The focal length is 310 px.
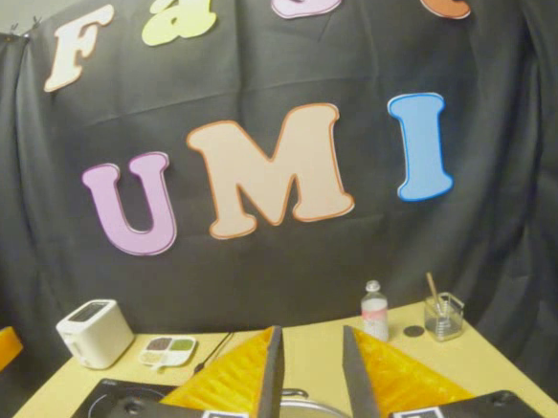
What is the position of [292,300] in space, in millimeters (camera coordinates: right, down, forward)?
(32, 283, 800)

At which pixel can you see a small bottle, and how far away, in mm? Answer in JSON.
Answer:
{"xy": [374, 311], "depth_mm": 631}

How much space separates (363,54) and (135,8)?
678 mm

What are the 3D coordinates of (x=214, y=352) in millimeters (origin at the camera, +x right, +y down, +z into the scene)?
(-183, 439, 739)

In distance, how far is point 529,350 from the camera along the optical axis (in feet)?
2.207

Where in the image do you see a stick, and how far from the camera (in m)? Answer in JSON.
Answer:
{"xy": [432, 287], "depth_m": 0.656}

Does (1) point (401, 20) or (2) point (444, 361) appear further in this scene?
(1) point (401, 20)

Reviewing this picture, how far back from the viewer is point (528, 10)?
51.6cm

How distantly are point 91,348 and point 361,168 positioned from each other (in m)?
0.887

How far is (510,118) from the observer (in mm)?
636

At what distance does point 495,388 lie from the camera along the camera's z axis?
0.369 metres

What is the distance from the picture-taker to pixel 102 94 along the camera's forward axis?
0.690 m

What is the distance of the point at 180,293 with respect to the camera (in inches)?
31.82

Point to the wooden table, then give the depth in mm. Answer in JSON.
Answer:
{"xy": [462, 368], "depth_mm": 466}

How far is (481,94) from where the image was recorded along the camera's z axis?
25.56 inches

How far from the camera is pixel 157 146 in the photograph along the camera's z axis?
71.9cm

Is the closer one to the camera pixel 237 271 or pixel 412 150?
pixel 412 150

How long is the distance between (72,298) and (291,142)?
92.0cm

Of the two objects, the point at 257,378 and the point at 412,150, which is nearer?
the point at 257,378

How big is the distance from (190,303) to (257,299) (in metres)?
0.196
